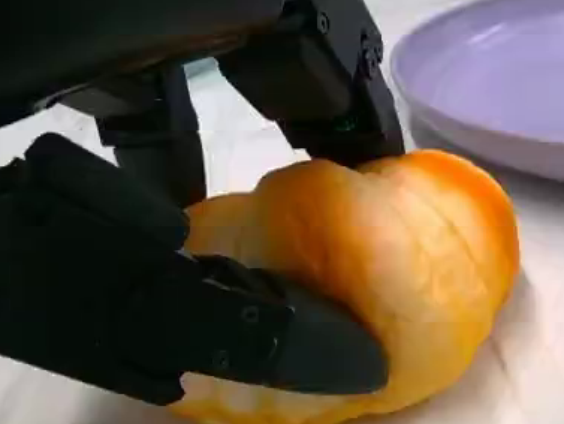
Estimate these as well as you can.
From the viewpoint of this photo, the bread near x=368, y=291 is 12 cm away.
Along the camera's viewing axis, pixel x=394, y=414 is 14 cm out.
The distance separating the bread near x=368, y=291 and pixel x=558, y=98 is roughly 18 cm.
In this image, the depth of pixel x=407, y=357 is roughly 12 cm.
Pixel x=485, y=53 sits 28 cm from the camera.
